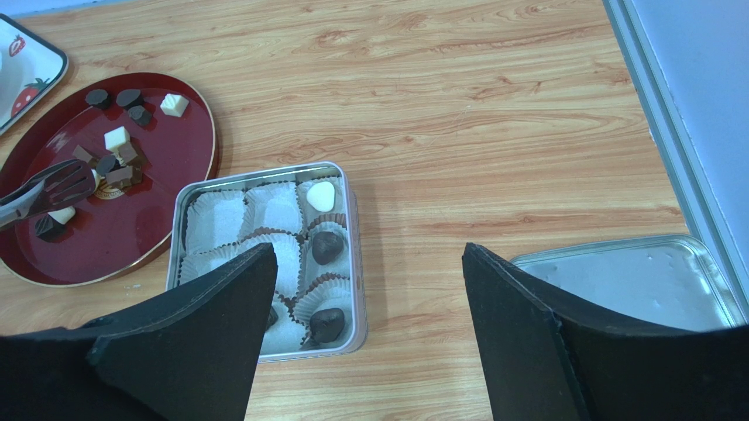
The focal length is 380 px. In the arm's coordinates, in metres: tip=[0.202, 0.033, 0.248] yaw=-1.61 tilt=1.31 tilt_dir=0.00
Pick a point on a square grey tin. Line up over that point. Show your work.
Square grey tin: at (651, 276)
Spot straight below the gripper: (404, 327)
Offset right in the image: about 0.232 m
Offset up in the image: about 0.040 m
Image right, in the arm's axes = (cos(yaw), sin(yaw)) = (cos(-1.61), sin(-1.61)) = (-0.039, -0.999)
Image up, in the arm's axes = (-sin(yaw), cos(yaw)) = (0.999, -0.039)
Move = offset right * image right + offset up * image up = 0.232 * (-0.039, -0.999) + 0.040 * (0.999, -0.039) = (0.031, -0.233) m
Target = tip + move = (0.202, 0.033) + (0.031, -0.233) = (0.233, -0.200) m
Distance to move = sqrt(0.031^2 + (-0.233)^2) = 0.235 m
Lined up before the move (within 0.02 m)? 0.235 >= 0.02, so no
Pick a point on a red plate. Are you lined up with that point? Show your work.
Red plate: at (115, 238)
Spot straight below the gripper: (404, 327)
Offset right in the image: about -0.342 m
Offset up in the image: about 0.107 m
Image right, in the arm's axes = (cos(yaw), sin(yaw)) = (cos(-1.61), sin(-1.61)) = (-0.039, -0.999)
Image up, in the arm's axes = (-sin(yaw), cos(yaw)) = (0.999, -0.039)
Move = offset right * image right + offset up * image up = -0.342 * (-0.039, -0.999) + 0.107 * (0.999, -0.039) = (0.120, 0.337) m
Target = tip + move = (0.202, 0.033) + (0.120, 0.337) = (0.322, 0.370) m
Distance to move = sqrt(0.120^2 + 0.337^2) = 0.358 m
Lined up (within 0.02 m)? 0.358 >= 0.02, so no
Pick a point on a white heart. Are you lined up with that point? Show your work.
White heart: at (320, 195)
Spot straight below the gripper: (404, 327)
Offset right in the image: about -0.083 m
Offset up in the image: about 0.135 m
Image right, in the arm's axes = (cos(yaw), sin(yaw)) = (cos(-1.61), sin(-1.61)) = (-0.039, -0.999)
Image up, in the arm's axes = (-sin(yaw), cos(yaw)) = (0.999, -0.039)
Move = offset right * image right + offset up * image up = -0.083 * (-0.039, -0.999) + 0.135 * (0.999, -0.039) = (0.138, 0.078) m
Target = tip + move = (0.202, 0.033) + (0.138, 0.078) = (0.340, 0.111) m
Distance to move = sqrt(0.138^2 + 0.078^2) = 0.159 m
Lined up (within 0.02 m)? 0.159 >= 0.02, so no
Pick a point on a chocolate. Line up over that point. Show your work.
Chocolate: at (326, 240)
Spot straight below the gripper: (404, 327)
Offset right in the image: about -0.074 m
Offset up in the image: about 0.083 m
Image right, in the arm's axes = (cos(yaw), sin(yaw)) = (cos(-1.61), sin(-1.61)) = (-0.039, -0.999)
Image up, in the arm's axes = (-sin(yaw), cos(yaw)) = (0.999, -0.039)
Move = offset right * image right + offset up * image up = -0.074 * (-0.039, -0.999) + 0.083 * (0.999, -0.039) = (0.086, 0.071) m
Target = tip + move = (0.202, 0.033) + (0.086, 0.071) = (0.288, 0.104) m
Distance to move = sqrt(0.086^2 + 0.071^2) = 0.112 m
Lined up before the move (within 0.02 m)? 0.112 >= 0.02, so no
